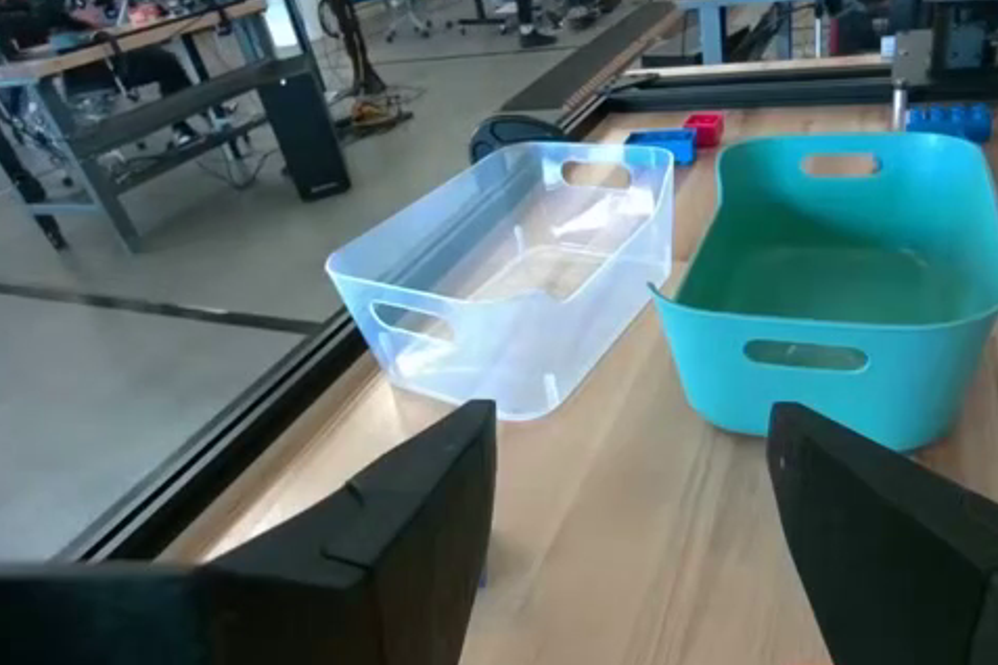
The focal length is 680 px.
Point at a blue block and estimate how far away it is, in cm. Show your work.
Position in the image: (963, 122)
Edges: (906, 123), (990, 123)
Span in pixels = 990 - 906 = 84 px
True span ~ 6.7 cm
Depth = focal length * true span / span in pixels = 680 * 6.7 / 84 = 54.2 cm
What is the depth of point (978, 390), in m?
0.32
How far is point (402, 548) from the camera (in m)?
0.06
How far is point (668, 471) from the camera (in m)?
0.31
